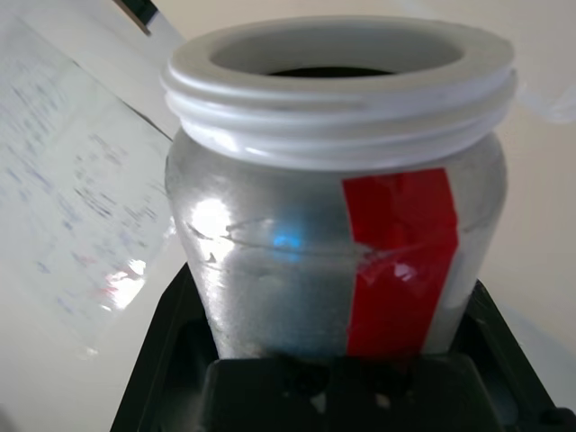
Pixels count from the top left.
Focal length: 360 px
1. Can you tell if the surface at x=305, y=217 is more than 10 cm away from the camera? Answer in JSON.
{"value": false}
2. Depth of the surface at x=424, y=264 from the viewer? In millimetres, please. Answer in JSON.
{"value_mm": 54}
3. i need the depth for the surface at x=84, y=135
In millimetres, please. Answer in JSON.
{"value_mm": 664}
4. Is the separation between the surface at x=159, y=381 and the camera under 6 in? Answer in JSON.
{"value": true}
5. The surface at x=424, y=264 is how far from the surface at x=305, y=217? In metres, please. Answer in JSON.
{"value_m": 0.020}
